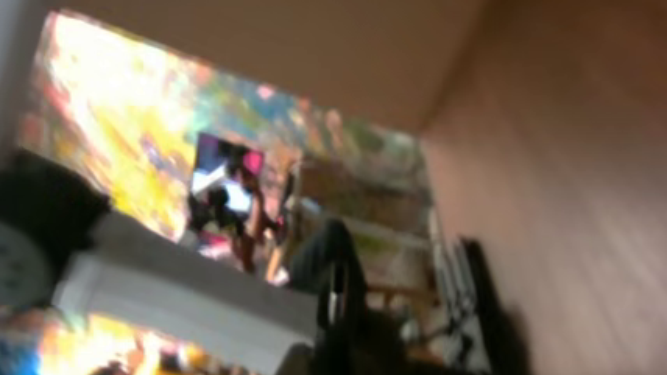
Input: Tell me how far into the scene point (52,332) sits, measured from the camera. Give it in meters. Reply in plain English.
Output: The distance between the lens and point (52,332) is 3.192 m.
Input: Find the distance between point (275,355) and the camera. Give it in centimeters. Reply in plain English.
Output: Along the camera's viewing axis, point (275,355) is 36.3 cm out.
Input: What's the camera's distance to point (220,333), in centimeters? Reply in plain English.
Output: Looking through the camera, point (220,333) is about 35.4 cm away.
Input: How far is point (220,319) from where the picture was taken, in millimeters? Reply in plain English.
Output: From where the picture was taken, point (220,319) is about 351 mm away.
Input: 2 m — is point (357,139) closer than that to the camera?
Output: no
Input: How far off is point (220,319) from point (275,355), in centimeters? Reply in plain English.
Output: Measured point to point, point (275,355) and point (220,319) are 4.8 cm apart.
